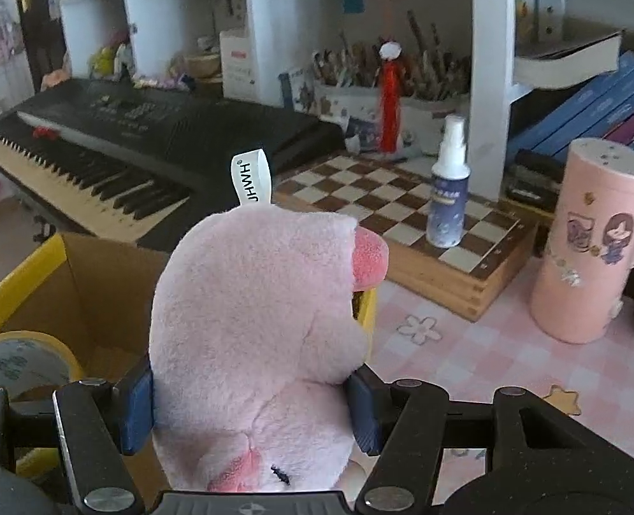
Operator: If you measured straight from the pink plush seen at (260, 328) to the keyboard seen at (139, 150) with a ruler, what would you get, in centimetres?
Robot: 63.5 centimetres
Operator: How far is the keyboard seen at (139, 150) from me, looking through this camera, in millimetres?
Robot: 669 millimetres
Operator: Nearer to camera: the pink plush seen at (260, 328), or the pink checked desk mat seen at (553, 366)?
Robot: the pink plush
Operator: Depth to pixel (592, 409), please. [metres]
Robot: 0.318 metres
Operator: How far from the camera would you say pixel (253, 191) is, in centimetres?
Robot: 14.7 centimetres
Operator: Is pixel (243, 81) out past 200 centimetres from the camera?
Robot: no
